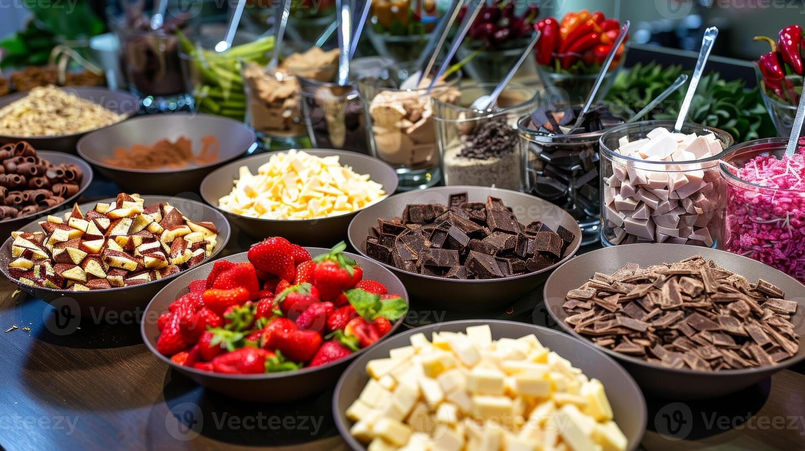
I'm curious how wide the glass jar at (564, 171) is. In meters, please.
0.090 meters.

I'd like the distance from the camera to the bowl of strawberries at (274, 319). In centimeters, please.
70.5 centimeters.

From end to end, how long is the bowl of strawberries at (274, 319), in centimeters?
20.1 centimeters.

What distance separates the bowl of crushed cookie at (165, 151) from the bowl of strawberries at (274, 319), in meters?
0.463 meters.

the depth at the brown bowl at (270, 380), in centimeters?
67.0 centimeters.

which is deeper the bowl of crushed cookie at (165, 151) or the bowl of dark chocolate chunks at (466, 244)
The bowl of crushed cookie.

